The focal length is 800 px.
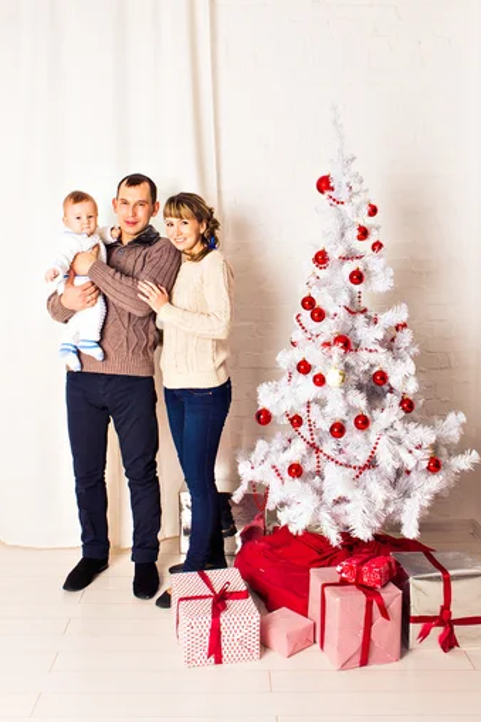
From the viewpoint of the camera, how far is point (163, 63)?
3003 mm

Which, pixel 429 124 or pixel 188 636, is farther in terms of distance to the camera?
pixel 429 124

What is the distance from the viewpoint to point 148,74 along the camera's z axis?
9.86ft

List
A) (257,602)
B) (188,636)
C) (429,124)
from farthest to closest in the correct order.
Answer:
(429,124), (257,602), (188,636)

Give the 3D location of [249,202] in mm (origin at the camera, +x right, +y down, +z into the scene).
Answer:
(34, -627, 3137)

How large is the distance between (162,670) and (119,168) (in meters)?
1.80

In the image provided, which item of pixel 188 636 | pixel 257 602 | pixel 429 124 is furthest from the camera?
pixel 429 124

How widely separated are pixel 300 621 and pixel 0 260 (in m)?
1.75

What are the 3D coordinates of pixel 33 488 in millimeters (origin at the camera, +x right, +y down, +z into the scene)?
(-813, 501, 3158)

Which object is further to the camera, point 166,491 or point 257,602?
point 166,491

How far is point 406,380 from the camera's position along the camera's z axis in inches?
101

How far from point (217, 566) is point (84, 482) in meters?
0.55

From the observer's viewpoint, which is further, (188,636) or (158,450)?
(158,450)

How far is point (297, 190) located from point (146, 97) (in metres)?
0.68

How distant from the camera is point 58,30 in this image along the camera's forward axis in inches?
118

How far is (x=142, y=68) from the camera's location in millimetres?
3004

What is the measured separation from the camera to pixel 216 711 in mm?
2034

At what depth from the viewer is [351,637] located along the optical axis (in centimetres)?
224

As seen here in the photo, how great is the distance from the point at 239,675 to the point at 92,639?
485 millimetres

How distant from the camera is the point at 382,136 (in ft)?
10.2

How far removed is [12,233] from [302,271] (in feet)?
3.75

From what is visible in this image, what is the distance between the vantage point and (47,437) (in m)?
3.15

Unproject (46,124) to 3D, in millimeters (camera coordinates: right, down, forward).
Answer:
(-740, -902, 3016)
